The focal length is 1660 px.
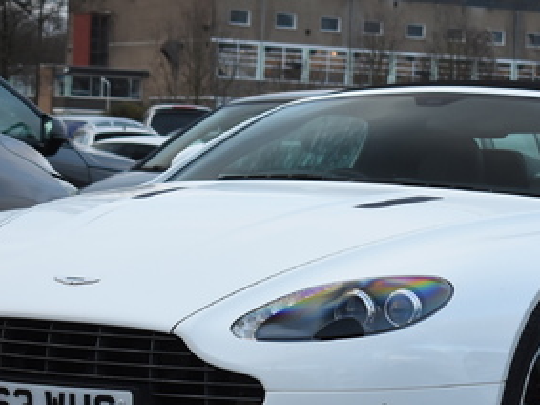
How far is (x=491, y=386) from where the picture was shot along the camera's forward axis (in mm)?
3932

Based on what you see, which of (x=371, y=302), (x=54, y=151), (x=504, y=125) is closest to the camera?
(x=371, y=302)

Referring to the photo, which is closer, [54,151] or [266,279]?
[266,279]

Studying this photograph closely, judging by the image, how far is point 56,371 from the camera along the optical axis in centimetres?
397

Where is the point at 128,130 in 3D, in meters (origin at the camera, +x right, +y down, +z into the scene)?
(-2.59, -1.31, 30.71)

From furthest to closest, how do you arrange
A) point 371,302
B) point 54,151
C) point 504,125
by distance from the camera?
point 54,151 → point 504,125 → point 371,302

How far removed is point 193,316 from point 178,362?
0.11m

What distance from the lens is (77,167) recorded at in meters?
9.97

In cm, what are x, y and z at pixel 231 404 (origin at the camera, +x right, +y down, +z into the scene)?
(-9, 46, 383)

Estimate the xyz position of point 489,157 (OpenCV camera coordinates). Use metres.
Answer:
(0.69, -0.14, 5.19)

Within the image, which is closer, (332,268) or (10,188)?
(332,268)

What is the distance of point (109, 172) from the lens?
10.2 meters

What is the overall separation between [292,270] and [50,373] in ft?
2.05

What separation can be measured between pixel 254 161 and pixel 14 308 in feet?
5.52

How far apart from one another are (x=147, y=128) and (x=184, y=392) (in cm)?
2789

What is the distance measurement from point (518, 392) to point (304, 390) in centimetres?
59

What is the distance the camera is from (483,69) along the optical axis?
3027 inches

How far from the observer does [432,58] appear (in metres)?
76.5

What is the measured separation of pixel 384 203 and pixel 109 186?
9.72ft

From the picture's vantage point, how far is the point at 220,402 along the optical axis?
3.84 meters

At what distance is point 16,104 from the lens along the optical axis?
9743 mm

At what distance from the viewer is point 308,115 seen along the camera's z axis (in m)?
5.80

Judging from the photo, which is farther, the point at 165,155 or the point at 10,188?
the point at 165,155
